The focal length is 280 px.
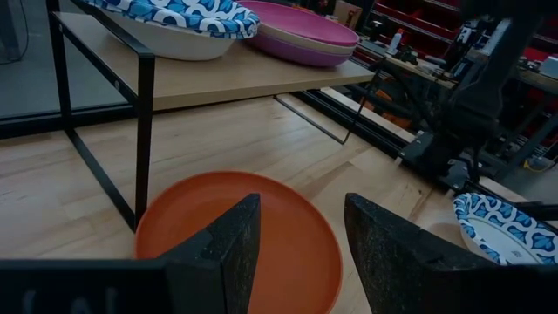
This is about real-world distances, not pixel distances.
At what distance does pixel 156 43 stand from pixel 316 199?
27.3 cm

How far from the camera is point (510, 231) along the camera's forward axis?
18.38 inches

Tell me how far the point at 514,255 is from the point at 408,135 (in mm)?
328

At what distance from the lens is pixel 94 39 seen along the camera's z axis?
0.261m

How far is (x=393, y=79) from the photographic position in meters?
2.376

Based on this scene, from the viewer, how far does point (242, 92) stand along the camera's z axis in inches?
10.74

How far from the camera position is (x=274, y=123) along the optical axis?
21.73 inches

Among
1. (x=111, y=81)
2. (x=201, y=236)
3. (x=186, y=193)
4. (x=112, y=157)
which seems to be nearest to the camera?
(x=201, y=236)

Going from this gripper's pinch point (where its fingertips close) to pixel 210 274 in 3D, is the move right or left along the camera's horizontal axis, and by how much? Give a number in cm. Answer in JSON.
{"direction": "left", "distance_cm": 2.3}

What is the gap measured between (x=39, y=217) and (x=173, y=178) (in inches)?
5.25

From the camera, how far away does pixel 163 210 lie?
283 mm

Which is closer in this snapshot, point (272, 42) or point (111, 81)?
point (111, 81)

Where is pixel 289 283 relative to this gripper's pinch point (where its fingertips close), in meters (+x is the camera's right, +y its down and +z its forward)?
(-0.001, 0.101, 0.162)

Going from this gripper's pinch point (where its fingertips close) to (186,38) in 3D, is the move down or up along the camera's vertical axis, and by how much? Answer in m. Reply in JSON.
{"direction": "up", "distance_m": 0.125}

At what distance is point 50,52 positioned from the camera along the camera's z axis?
87.35 inches

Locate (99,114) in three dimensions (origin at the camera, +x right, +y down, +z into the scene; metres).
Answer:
(-0.254, -0.063, 0.393)

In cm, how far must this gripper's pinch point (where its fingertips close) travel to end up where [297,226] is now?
23.2

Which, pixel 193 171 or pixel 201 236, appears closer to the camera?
pixel 201 236

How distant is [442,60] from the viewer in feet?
10.596

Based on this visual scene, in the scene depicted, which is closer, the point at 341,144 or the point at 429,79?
the point at 341,144

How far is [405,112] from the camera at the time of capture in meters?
2.256

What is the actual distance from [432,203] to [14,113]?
61.5cm

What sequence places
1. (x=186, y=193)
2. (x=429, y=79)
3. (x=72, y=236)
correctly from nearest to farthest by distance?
(x=72, y=236) < (x=186, y=193) < (x=429, y=79)

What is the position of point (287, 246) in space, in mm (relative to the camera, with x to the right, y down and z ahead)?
(7, 95, 309)

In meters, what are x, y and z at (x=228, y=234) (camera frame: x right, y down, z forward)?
(-0.013, 0.019, 0.072)

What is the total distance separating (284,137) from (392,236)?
1.485 feet

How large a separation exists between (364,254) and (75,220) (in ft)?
0.955
